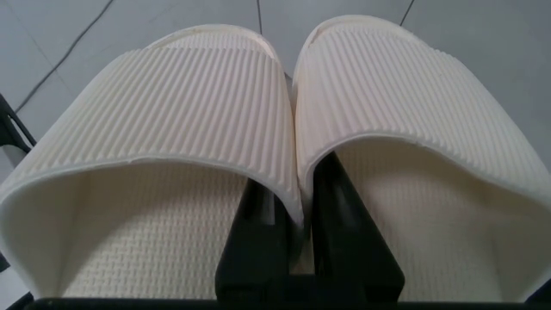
**Please tell me the depth of pixel (x=476, y=66) as seen from the camera.**
34.6 cm

**Range to pixel (x=483, y=65)?**
34.3 cm

